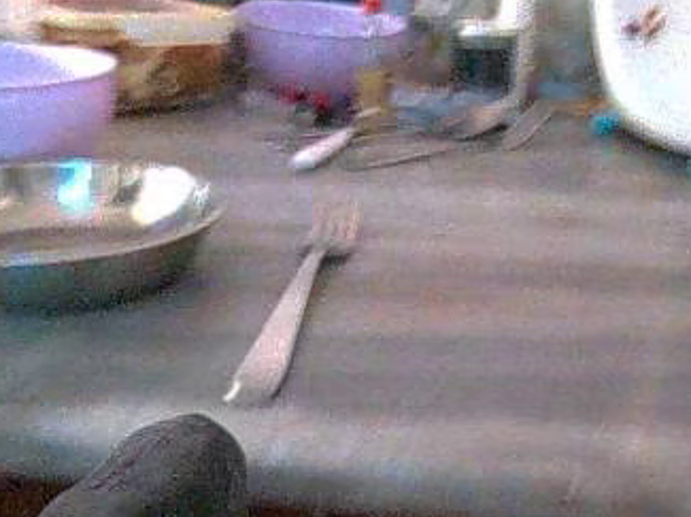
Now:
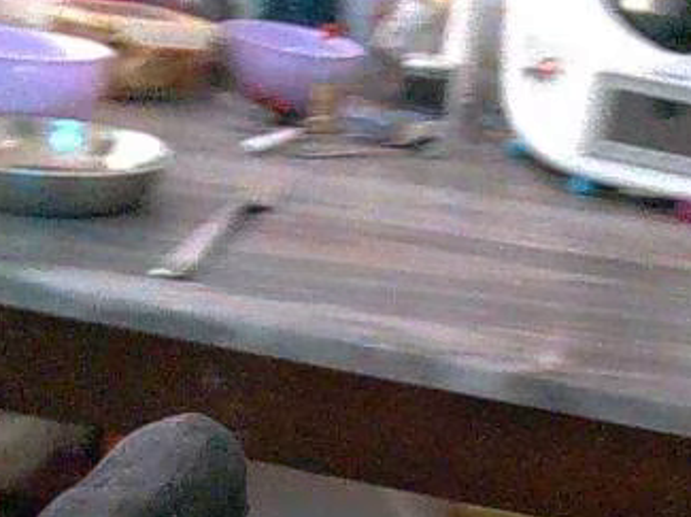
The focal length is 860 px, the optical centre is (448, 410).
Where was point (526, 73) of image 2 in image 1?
[620, 32]
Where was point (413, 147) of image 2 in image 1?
[486, 138]
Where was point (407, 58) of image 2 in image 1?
[458, 27]
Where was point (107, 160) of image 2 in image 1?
[132, 212]
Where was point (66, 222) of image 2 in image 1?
[88, 318]
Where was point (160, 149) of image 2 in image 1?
[197, 189]
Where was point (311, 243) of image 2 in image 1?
[421, 306]
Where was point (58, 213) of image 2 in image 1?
[75, 307]
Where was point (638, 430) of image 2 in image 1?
out of view
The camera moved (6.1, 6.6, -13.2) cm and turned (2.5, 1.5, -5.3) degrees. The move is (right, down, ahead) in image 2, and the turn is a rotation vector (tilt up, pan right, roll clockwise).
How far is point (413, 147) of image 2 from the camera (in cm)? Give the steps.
Same point in image 1: (486, 138)
Lens distortion: small
With the camera's turn undone = (486, 138) rotated by (-2.5, -1.5, 5.3) degrees = (486, 183)
Disparity in x = 486 − 413 = 73 px
Pixels from centre = 486 − 448 = 38 px
Depth = (focal length × move right − pixels from centre × move ahead) ÷ disparity = (860 × 6.1 − 38 × (-13.2)) ÷ 73 = (5246 − (-501.6)) ÷ 73 = 5747.6 ÷ 73 = 78.7 cm
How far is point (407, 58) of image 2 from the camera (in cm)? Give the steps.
Same point in image 1: (458, 27)
Lens distortion: small
With the camera's turn undone = (458, 27) rotated by (-2.5, -1.5, 5.3) degrees = (469, 73)
Disparity in x = 469 − 407 = 62 px
Pixels from centre = 469 − 448 = 21 px
Depth = (focal length × move right − pixels from centre × move ahead) ÷ disparity = (860 × 6.1 − 21 × (-13.2)) ÷ 62 = (5246 − (-277.2)) ÷ 62 = 5523.2 ÷ 62 = 89.1 cm
